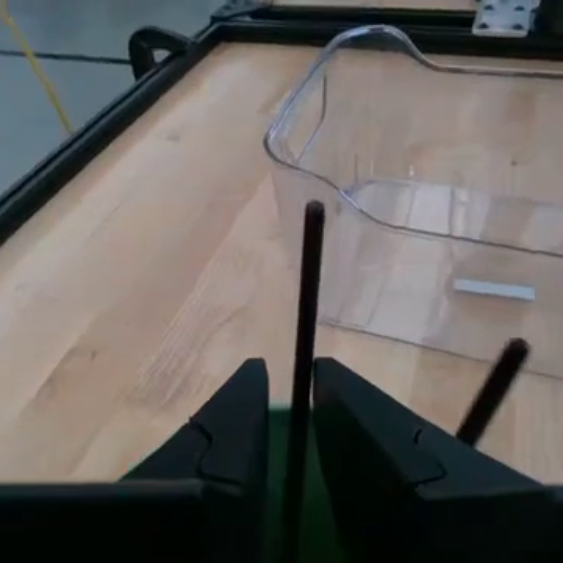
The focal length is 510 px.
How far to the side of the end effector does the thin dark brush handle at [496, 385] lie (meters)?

0.116 meters to the right

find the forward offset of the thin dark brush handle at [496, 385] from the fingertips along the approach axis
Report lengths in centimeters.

12.0 centimeters

